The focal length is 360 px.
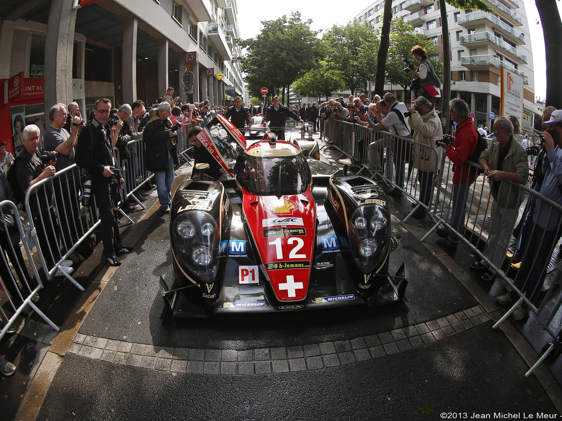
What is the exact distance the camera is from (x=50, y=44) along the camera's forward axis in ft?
27.0

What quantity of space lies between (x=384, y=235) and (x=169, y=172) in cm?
418

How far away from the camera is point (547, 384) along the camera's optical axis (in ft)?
8.76

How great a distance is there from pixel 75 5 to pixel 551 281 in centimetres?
1045

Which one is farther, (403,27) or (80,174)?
(403,27)

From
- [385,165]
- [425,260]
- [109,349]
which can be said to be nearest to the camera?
[109,349]

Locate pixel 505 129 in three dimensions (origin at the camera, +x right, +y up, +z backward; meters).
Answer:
(2.41, 0.87, -3.93)

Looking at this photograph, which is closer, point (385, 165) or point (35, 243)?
point (35, 243)

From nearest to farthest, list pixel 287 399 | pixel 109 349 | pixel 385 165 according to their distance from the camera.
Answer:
pixel 287 399
pixel 109 349
pixel 385 165

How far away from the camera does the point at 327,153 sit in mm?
12405

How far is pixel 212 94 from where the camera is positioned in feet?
122

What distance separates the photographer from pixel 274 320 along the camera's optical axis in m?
3.36

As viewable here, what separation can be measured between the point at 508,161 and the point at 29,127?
5.17m

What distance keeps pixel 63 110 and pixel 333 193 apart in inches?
137

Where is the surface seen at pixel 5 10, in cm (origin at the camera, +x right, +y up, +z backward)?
(-668, 485, -862)

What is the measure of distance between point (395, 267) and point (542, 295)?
4.77ft

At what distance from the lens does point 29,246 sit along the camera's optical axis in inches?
133

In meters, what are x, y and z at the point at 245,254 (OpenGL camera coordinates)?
(-0.35, -0.44, -3.55)

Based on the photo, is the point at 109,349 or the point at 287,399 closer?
the point at 287,399

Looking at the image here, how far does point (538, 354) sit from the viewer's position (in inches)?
117

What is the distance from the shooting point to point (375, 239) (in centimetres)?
346

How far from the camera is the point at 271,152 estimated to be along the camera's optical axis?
14.7 ft

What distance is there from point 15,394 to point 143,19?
1558cm
